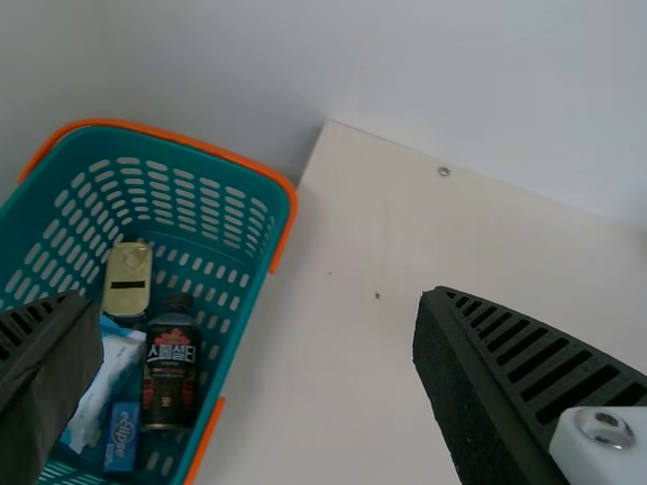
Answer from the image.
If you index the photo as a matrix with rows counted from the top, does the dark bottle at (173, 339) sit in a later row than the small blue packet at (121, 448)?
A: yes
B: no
B
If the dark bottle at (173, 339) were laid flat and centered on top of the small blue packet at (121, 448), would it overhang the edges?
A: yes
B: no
A
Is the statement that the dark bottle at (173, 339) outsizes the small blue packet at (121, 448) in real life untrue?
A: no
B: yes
A
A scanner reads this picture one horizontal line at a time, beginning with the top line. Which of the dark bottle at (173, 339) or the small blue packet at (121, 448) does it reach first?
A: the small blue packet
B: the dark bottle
B
